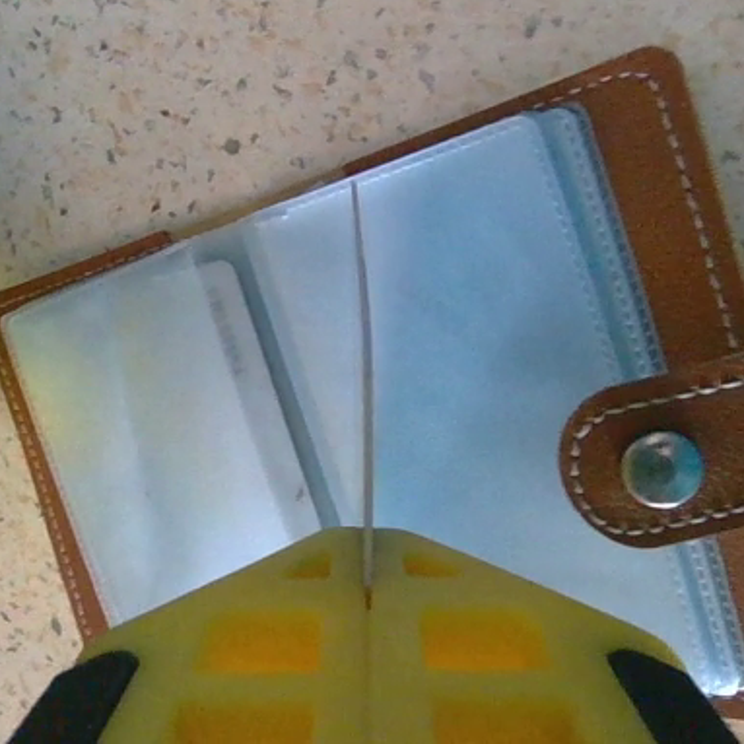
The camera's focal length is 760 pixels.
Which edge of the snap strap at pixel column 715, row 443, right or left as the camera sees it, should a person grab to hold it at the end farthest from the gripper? right
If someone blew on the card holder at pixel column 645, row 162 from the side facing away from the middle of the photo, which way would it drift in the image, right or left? left
